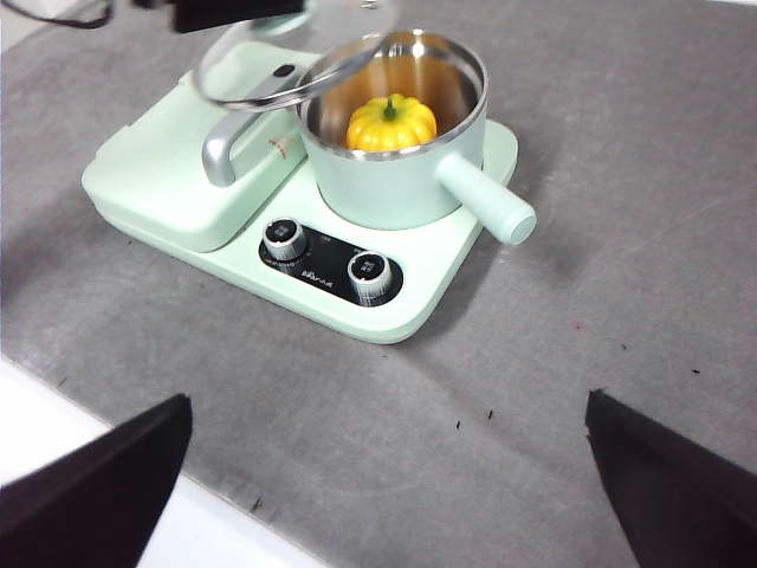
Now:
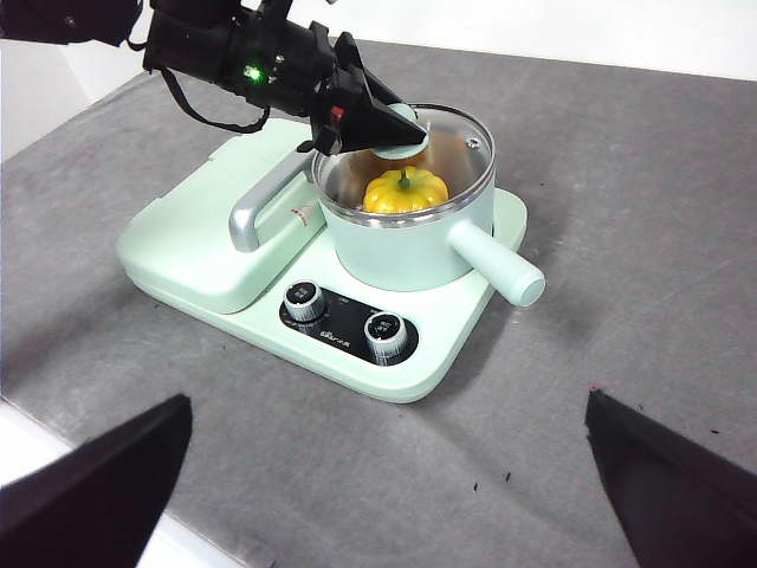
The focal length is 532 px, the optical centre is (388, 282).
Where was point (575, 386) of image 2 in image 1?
[559, 326]
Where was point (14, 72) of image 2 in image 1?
out of view
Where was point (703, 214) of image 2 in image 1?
[697, 150]
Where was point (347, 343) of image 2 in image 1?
[329, 284]
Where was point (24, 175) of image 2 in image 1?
out of view
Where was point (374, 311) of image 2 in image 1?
[357, 251]
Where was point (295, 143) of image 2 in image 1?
[272, 67]
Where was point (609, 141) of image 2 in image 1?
[605, 69]
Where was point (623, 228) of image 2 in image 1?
[616, 164]
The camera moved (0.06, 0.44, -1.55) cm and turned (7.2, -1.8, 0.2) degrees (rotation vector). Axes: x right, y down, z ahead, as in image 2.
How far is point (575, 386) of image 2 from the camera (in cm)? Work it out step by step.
In image 1: (559, 326)
Lens distortion: small
Without the rotation = (559, 326) rotated by (-7.2, 1.8, -0.2) degrees = (581, 395)
Shift in y = 395 - 386 = 9 px, too small to triangulate
Depth: about 45.1 cm
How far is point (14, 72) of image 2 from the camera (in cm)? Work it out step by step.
In image 1: out of view, so can't triangulate
Depth: about 137.5 cm
